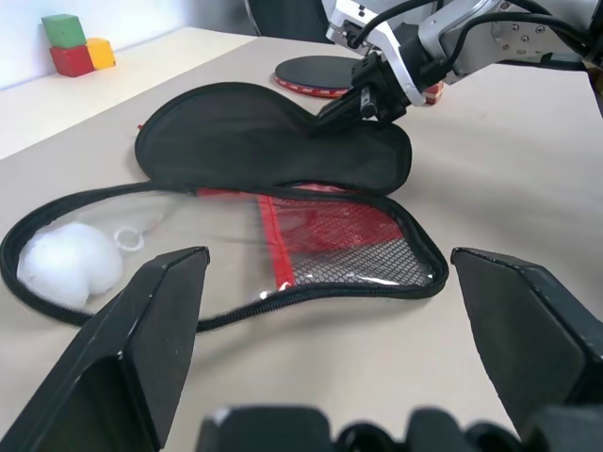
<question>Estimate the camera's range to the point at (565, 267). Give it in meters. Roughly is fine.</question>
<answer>Approximately 0.26 m.</answer>
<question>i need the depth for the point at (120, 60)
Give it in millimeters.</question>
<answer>Approximately 652 mm.</answer>
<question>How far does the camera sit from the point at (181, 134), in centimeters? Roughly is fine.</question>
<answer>Approximately 39 cm.</answer>
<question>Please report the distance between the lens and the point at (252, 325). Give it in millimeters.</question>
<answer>Approximately 215 mm.</answer>
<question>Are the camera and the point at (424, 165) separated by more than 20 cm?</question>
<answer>Yes.</answer>
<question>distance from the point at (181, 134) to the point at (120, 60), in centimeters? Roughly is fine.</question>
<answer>Approximately 38 cm.</answer>
